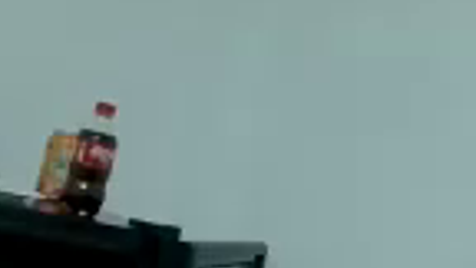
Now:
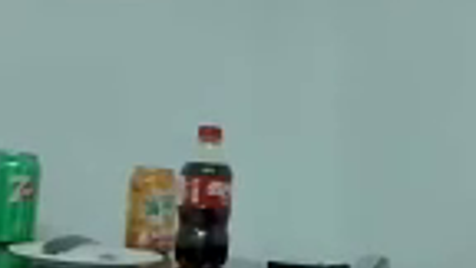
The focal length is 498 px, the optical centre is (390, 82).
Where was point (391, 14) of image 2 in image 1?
[312, 32]
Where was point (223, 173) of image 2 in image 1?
[108, 142]
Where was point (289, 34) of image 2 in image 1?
[227, 39]
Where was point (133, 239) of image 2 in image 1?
[42, 187]
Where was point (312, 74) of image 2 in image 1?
[240, 77]
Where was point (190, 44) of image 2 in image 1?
[134, 37]
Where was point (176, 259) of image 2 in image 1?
[60, 203]
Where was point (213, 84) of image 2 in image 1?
[150, 74]
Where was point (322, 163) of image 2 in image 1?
[234, 156]
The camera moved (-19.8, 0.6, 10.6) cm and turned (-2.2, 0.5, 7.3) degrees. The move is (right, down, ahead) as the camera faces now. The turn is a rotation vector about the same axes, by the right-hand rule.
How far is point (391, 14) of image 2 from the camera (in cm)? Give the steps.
Match in image 1: (312, 32)
Lens distortion: small
Without the rotation = (312, 32) rotated by (2.2, -0.5, -7.3) degrees = (300, 23)
Disparity in x = 300 − 391 = -91 px
Pixels from centre = 300 − 390 = -90 px
Depth = (focal length × move right − pixels from centre × move ahead) / disparity = (498 × (-19.8) − (-90) × 10.6) / (-91) = (-9860.4 − (-954)) / (-91) = -8906.4 / (-91) = 97.9 cm
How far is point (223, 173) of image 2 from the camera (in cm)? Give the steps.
Match in image 1: (108, 142)
Lens distortion: too large to triangulate
Estimated depth ≈ 54.7 cm
